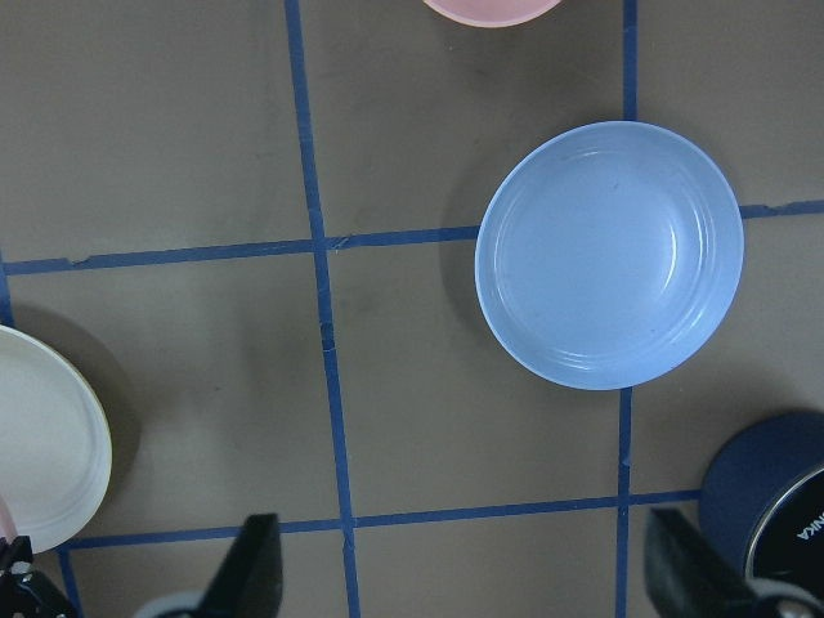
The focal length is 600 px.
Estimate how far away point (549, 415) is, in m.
0.498
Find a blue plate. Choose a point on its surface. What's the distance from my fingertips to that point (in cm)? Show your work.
Where the fingertips would meet: pixel (458, 524), depth: about 16.0 cm
Blue plate: pixel (610, 250), depth: about 46.2 cm
Forward = object depth - fingertip depth = 46.2 - 16.0 = 30.2 cm
Right of the fingertips: about 14.0 cm
Down from the fingertips: about -10.3 cm
Distance = sqrt(forward^2 + right^2 + down^2) = sqrt(30.2^2 + 14.0^2 + (-10.3)^2) = 34.8 cm
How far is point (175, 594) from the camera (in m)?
0.527
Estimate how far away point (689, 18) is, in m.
0.428
